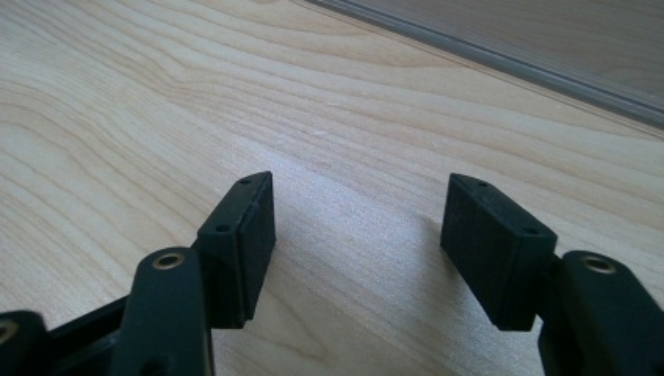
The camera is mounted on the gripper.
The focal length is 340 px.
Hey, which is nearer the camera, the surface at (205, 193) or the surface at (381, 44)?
the surface at (205, 193)
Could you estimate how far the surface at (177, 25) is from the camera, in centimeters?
around 15.8 cm
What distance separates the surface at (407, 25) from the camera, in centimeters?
around 15.8 cm
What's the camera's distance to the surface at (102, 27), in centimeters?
around 15.7 cm
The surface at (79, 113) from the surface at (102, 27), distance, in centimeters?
around 5.4 cm
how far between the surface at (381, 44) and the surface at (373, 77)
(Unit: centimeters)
around 2.1 cm
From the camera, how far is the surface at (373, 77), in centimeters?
around 14.2 cm
